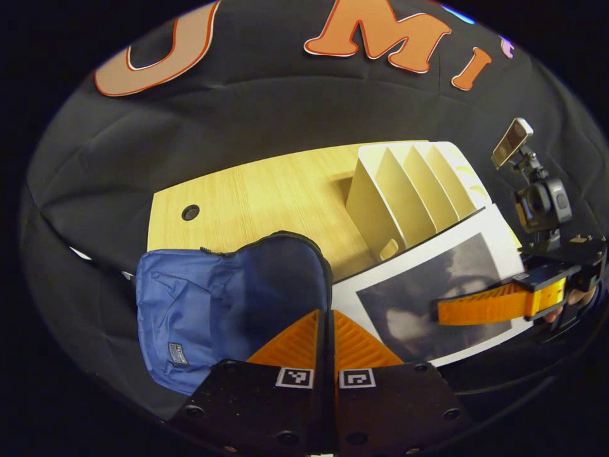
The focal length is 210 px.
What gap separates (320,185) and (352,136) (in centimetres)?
25.8

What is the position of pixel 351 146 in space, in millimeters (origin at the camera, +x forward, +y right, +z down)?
(688, 168, -350)

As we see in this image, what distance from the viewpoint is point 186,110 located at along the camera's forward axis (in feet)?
1.059

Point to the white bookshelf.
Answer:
(417,185)

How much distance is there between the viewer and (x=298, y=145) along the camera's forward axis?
600 mm

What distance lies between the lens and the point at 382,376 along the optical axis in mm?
57

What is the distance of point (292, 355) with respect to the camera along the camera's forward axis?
8.4 cm

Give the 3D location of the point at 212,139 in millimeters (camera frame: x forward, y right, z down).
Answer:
(448, -246, -263)

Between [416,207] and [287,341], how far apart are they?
37.7 cm

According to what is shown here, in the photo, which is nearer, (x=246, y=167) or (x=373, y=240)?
(x=373, y=240)

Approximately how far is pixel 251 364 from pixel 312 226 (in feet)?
1.404

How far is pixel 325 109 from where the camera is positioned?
0.471m

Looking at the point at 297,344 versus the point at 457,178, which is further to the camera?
the point at 457,178

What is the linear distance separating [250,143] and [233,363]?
1.908 feet

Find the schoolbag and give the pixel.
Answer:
[214,304]

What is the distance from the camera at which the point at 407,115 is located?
52.8cm

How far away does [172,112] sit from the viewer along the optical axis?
1.001ft

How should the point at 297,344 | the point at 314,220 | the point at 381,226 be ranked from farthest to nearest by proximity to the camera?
the point at 314,220 > the point at 381,226 > the point at 297,344

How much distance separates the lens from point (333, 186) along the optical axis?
0.569 metres
